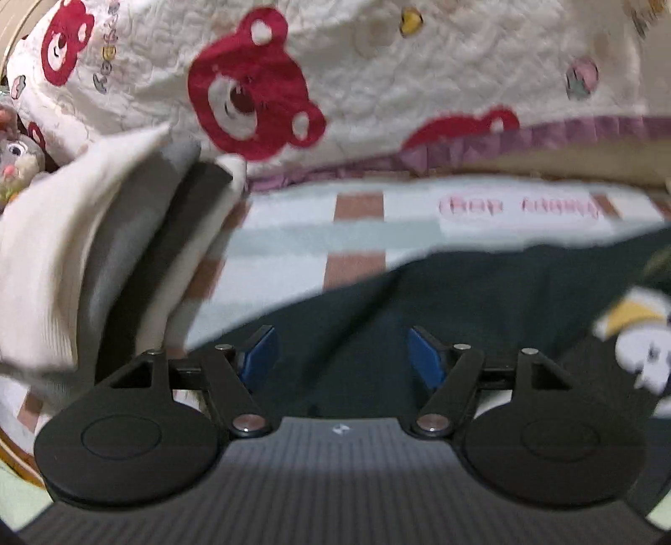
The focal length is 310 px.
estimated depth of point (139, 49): 344 mm
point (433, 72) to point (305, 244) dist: 299 mm
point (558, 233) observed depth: 374 mm
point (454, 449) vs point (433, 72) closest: point (454, 449)
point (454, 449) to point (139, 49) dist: 616 mm
